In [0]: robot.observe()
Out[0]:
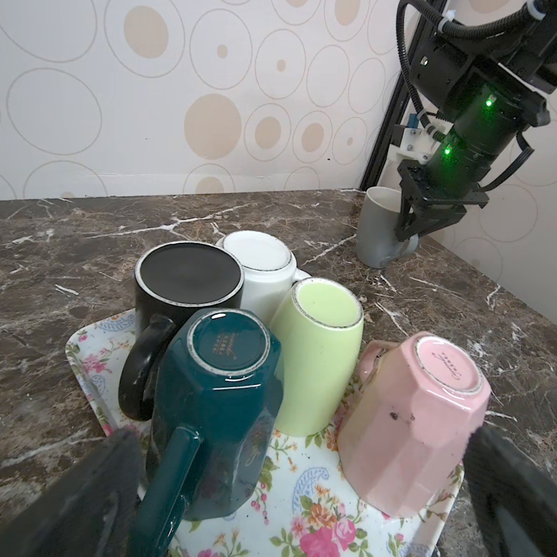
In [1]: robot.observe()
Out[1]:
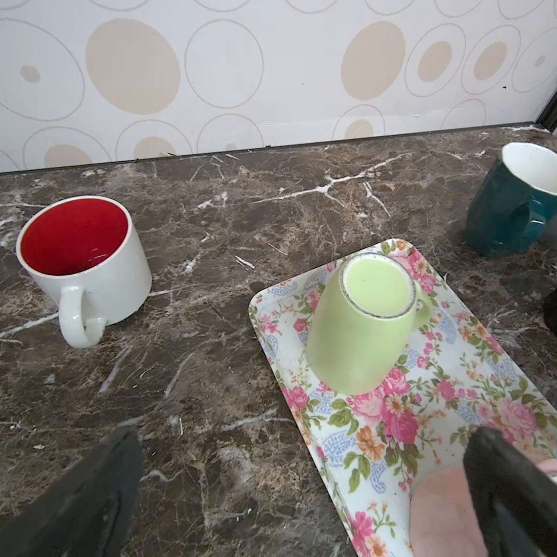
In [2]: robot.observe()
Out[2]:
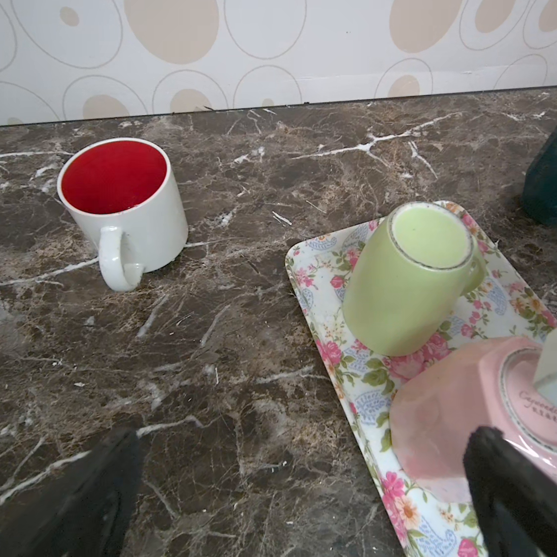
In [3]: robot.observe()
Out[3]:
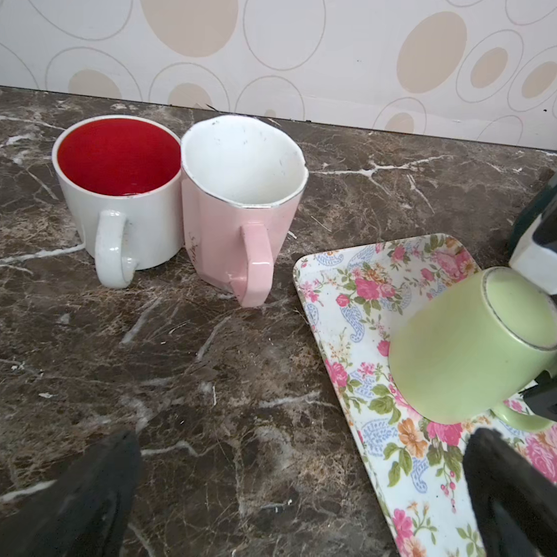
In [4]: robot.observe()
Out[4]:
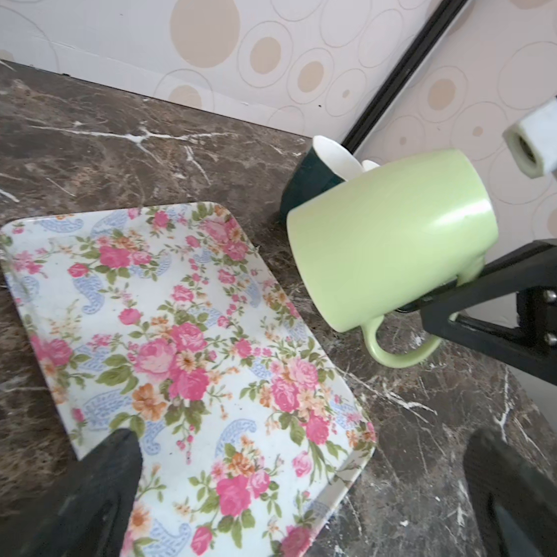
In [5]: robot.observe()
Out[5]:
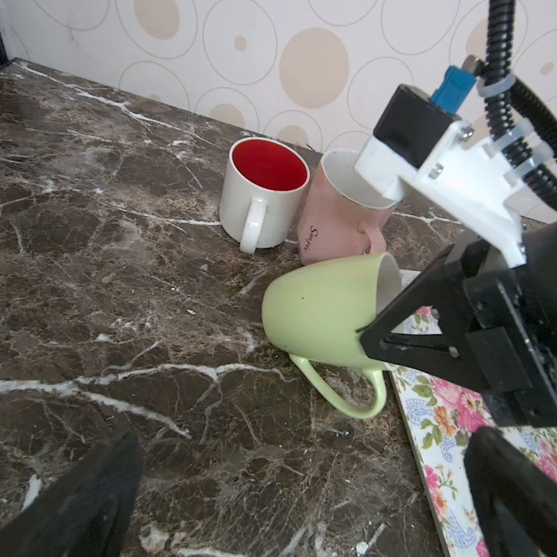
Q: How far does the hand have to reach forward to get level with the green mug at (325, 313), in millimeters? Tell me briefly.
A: 134 mm or so.
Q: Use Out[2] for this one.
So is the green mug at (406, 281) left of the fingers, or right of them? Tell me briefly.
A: Hmm, right.
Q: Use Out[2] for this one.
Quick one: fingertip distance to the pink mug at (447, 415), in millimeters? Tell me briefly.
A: Something like 124 mm.
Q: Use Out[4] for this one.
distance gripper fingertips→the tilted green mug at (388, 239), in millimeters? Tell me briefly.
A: About 114 mm.
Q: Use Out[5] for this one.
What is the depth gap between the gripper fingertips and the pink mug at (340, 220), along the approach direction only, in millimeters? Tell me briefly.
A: 214 mm.
